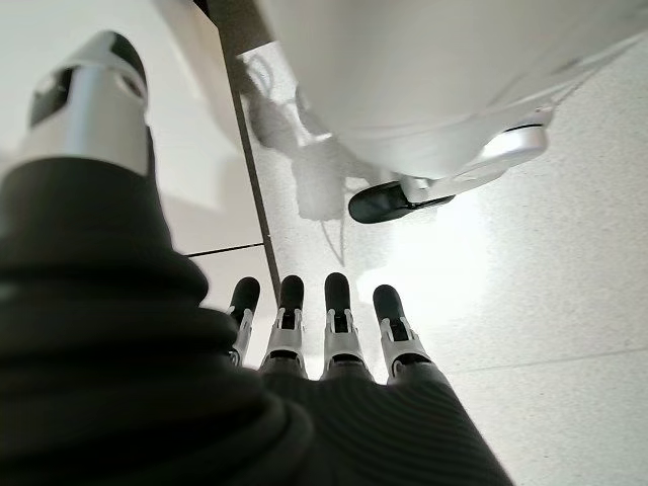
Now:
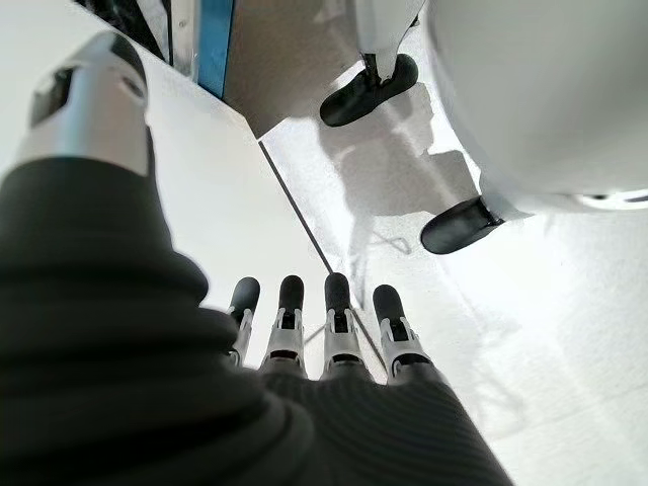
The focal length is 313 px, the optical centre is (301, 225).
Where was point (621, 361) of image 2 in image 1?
[461, 341]
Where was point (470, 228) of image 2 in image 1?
[390, 205]
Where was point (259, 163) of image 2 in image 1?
[217, 81]
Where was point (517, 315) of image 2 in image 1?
[399, 286]
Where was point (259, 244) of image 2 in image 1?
[186, 158]
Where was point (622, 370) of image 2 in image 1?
[460, 347]
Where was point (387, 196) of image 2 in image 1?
[331, 157]
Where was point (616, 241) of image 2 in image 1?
[495, 248]
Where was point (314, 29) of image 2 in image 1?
out of view
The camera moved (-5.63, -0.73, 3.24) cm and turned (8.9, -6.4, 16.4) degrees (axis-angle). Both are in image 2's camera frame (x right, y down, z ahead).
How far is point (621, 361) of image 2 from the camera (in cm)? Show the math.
Match in image 1: (461, 341)
Lens distortion: too large to triangulate
Depth by eye ≈ 43.3 cm
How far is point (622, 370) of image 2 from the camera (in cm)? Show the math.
Match in image 1: (460, 347)
Lens distortion: too large to triangulate
Depth by eye ≈ 43.1 cm
